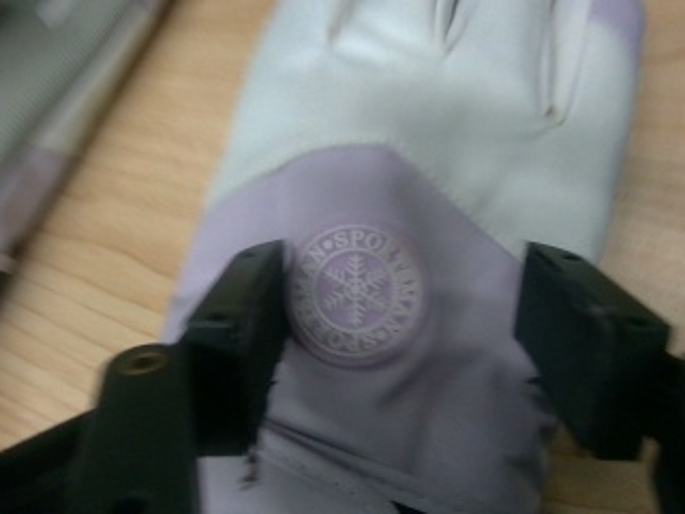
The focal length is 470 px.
How far from the camera would you say the point at (189, 234) is?
[A] 0.157 m
[B] 0.087 m
A
Which has the lower depth value, the point at (647, 427) or the point at (407, 210)?
[A] the point at (647, 427)
[B] the point at (407, 210)
A
Along the viewing direction, how far away is the point at (11, 54)?
[A] 0.160 m
[B] 0.088 m
[C] 0.293 m
[D] 0.535 m
A
Can you tell how far the round snowflake badge at (354, 290) is from the camera?
[A] 0.046 m
[B] 0.095 m
[C] 0.197 m
B
